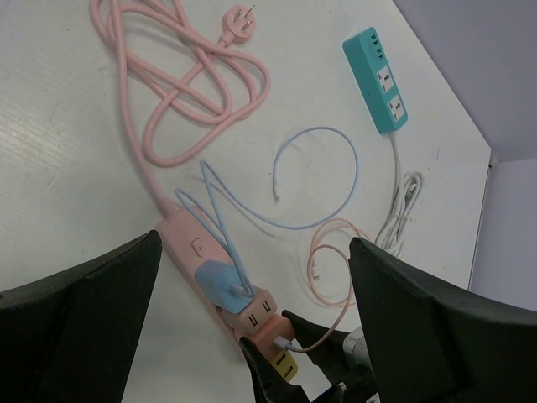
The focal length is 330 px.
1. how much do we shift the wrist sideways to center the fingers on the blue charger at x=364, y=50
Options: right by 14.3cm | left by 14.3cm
right by 14.3cm
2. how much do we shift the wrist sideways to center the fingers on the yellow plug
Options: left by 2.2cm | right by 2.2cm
right by 2.2cm
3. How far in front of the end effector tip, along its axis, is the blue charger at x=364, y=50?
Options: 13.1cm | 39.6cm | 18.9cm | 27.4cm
39.6cm
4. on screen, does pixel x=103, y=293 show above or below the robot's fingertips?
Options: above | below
below
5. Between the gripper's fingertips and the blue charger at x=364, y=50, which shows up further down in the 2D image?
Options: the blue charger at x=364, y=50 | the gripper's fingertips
the gripper's fingertips
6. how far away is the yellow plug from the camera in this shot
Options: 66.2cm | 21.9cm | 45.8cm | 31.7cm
31.7cm
